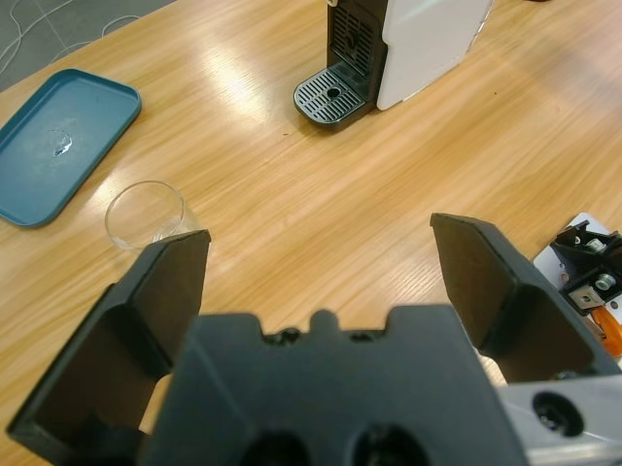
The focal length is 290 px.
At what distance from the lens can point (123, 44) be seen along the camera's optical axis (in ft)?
1.518

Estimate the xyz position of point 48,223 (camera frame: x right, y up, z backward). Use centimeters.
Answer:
(-33.8, 3.5, -35.6)

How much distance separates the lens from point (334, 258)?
1.122ft

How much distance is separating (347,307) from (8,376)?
0.376 metres

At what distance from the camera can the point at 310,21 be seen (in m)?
0.478

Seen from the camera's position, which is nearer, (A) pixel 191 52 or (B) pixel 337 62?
(B) pixel 337 62

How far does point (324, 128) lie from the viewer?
1.327 ft

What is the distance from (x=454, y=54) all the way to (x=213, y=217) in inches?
16.13

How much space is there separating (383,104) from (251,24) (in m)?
0.278

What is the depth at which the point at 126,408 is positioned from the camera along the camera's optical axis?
74 mm

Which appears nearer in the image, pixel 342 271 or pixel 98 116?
pixel 342 271

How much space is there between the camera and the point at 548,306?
0.068 meters

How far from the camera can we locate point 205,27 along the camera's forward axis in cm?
47.5

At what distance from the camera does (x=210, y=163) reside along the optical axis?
0.386 meters

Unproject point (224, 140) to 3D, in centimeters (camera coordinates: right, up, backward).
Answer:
(-12.9, 15.4, -39.8)

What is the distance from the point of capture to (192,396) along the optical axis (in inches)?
1.77

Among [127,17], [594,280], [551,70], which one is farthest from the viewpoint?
[127,17]

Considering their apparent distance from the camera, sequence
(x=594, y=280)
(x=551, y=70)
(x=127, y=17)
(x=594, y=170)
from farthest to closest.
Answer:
(x=127, y=17) → (x=551, y=70) → (x=594, y=170) → (x=594, y=280)

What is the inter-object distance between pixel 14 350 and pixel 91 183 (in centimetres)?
21.5

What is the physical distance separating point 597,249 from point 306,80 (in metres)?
0.406

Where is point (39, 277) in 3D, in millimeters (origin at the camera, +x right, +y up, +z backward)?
(-328, -30, -334)

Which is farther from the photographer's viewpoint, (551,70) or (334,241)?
(551,70)

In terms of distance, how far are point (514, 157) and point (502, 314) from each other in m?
0.406
